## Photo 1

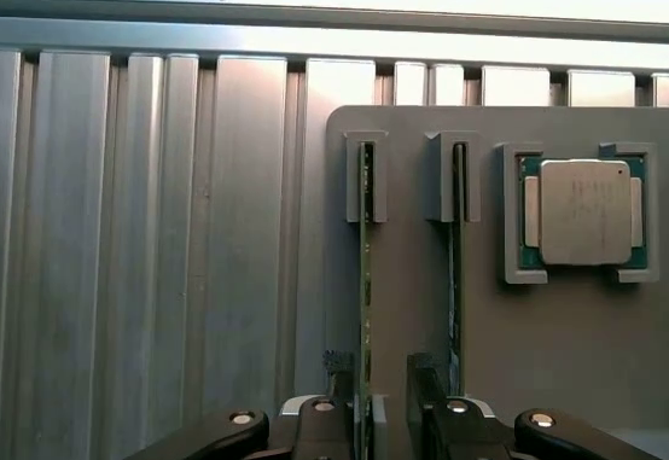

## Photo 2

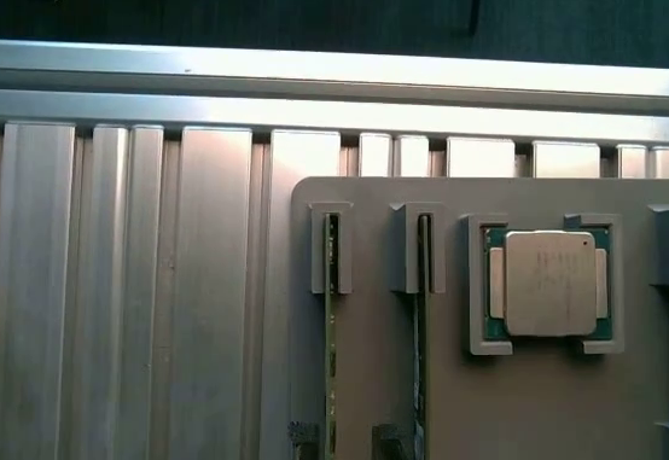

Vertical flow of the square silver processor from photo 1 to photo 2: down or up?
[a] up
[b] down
[b] down
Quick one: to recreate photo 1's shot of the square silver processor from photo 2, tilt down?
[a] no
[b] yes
[b] yes
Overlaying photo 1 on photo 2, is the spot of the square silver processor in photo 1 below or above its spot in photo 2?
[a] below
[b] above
[b] above
